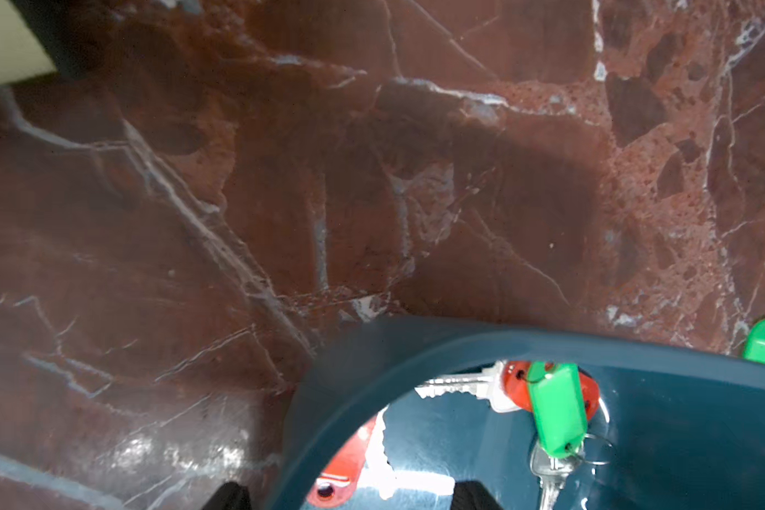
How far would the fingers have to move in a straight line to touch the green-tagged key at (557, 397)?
9 cm.
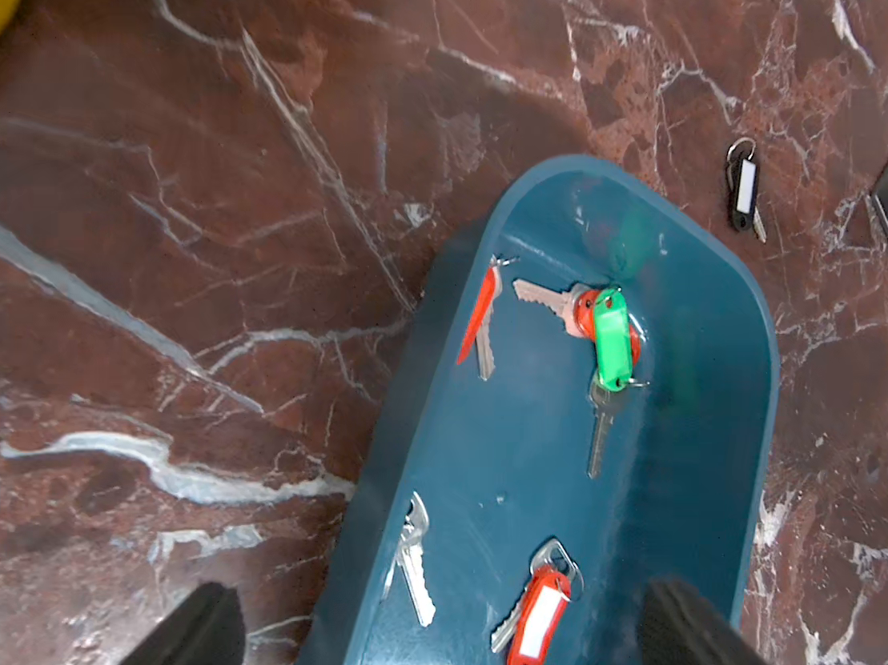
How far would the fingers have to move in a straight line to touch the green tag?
20 cm.
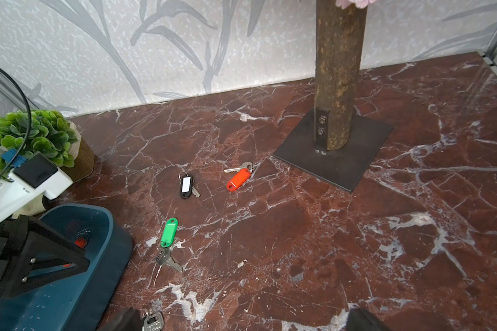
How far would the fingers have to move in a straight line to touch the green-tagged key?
29 cm.
